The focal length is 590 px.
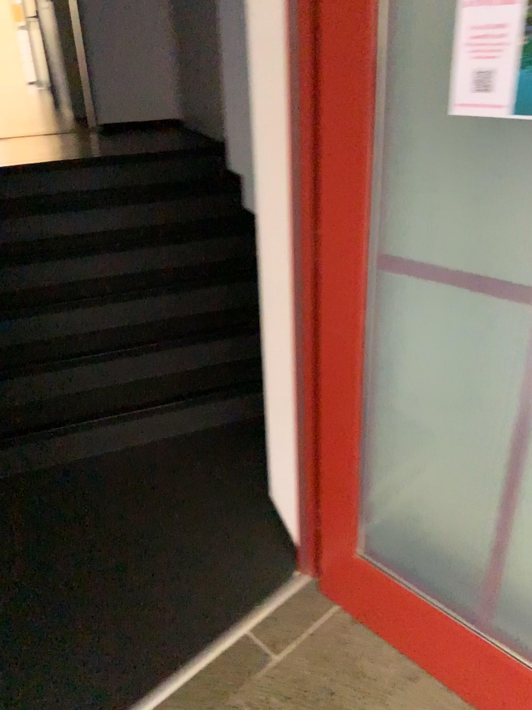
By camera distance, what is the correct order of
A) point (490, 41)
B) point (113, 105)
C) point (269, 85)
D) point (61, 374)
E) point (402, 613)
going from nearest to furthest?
point (490, 41) < point (269, 85) < point (402, 613) < point (61, 374) < point (113, 105)

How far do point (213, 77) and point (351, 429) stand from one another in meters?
2.98

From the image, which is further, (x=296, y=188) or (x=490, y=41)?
(x=296, y=188)

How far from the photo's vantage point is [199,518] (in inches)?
85.5

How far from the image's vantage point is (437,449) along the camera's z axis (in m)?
1.40

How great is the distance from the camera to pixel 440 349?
1.32m

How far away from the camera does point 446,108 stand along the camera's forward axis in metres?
1.31

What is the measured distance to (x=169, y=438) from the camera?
103 inches

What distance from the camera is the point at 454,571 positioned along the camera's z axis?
1.49 meters

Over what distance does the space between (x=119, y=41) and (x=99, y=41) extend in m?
0.14

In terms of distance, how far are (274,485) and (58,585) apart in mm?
788

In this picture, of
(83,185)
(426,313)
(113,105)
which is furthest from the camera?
(113,105)

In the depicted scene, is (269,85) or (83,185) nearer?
(269,85)

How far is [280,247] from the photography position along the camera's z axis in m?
1.68

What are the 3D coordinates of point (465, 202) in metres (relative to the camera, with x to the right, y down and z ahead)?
(0.46, -0.33, 1.36)

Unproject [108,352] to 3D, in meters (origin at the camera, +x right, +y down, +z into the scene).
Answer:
(-0.73, 0.02, 2.75)

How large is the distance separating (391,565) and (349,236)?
931mm

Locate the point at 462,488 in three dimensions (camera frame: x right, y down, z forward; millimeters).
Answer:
(461, 328, 1382)

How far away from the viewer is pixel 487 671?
57.1 inches

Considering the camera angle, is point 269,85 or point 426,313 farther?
point 269,85

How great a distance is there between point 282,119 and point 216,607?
4.66ft

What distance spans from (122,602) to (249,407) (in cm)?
106

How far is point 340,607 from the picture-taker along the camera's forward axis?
1816 millimetres
